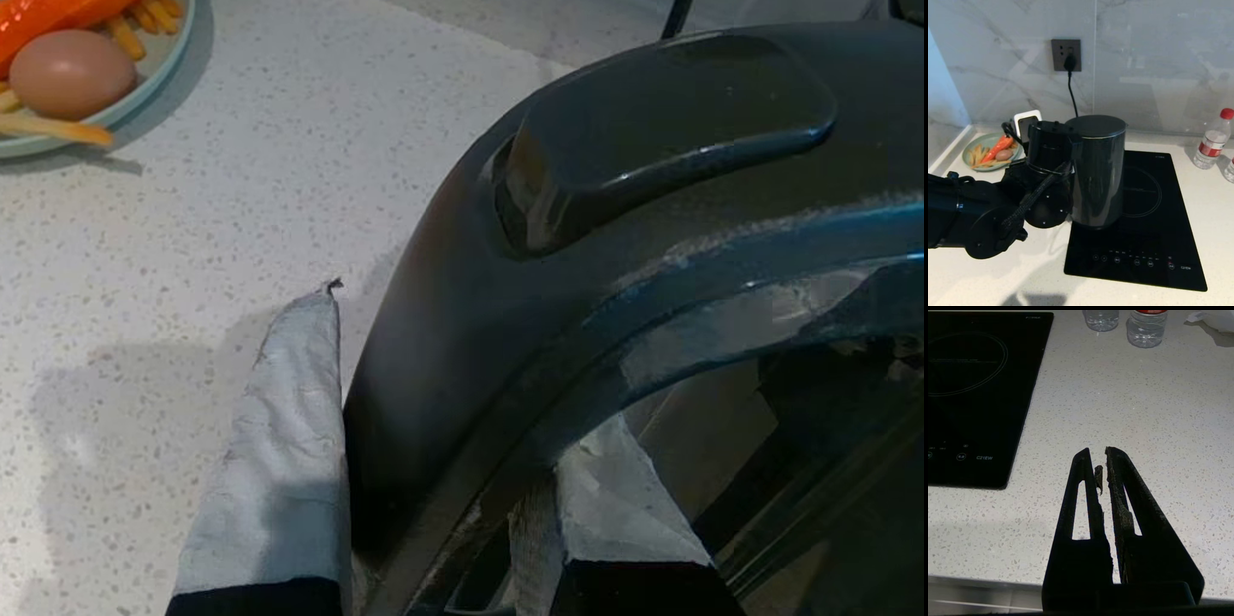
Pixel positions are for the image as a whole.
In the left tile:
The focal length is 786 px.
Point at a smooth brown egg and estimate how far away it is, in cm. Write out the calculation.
Location: (73, 74)
Edges: (22, 106), (117, 43)
Size in pixels = sqrt((117 - 22)**2 + (106 - 43)**2) = 114 px
True size ~ 5.4 cm
Distance = focal length * true size / size in pixels = 786 * 5.4 / 114 = 37.2 cm
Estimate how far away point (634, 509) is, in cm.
9.1
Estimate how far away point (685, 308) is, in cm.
8.2
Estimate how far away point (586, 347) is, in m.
0.084
